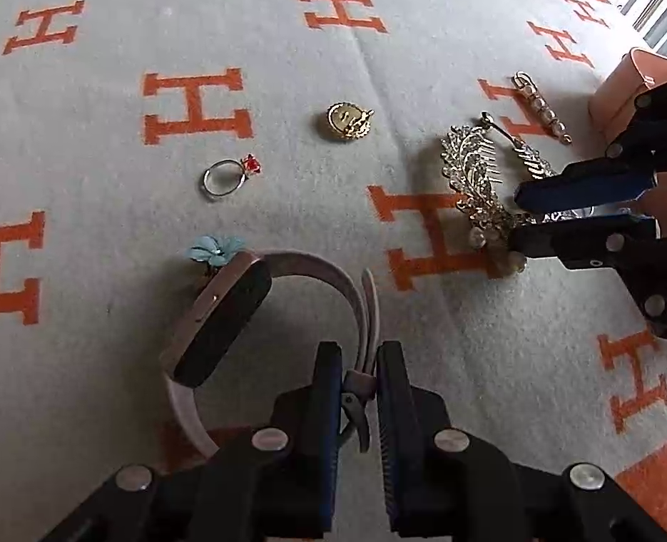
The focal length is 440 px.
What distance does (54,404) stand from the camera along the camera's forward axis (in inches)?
4.63

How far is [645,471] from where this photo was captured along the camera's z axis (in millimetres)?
145

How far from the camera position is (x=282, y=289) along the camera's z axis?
0.490ft

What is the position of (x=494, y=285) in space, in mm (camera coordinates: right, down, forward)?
(64, 6, 167)

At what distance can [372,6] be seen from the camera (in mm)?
229

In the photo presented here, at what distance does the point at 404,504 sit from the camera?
0.229 feet

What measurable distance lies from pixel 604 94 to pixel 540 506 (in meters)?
0.254

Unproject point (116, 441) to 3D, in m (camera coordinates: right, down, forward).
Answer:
(-0.068, 0.054, 0.118)

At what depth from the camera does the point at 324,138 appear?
0.179 m

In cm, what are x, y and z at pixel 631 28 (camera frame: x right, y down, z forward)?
(31.6, -25.5, 33.2)

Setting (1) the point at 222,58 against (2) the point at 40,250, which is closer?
(2) the point at 40,250

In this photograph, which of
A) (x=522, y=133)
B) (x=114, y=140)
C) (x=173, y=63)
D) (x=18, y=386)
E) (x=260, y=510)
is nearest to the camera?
(x=260, y=510)

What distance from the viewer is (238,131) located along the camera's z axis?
17.2cm

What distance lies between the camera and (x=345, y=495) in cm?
12.6

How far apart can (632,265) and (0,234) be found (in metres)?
0.227

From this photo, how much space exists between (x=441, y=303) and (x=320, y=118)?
9.4 centimetres

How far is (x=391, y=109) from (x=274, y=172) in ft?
0.224

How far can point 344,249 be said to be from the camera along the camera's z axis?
0.160 meters

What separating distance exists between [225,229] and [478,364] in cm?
10.4

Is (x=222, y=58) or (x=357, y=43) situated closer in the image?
(x=222, y=58)

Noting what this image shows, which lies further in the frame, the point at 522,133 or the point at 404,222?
the point at 522,133

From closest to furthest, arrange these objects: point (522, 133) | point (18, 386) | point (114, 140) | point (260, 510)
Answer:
point (260, 510), point (18, 386), point (114, 140), point (522, 133)

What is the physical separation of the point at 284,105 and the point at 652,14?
75.7 cm
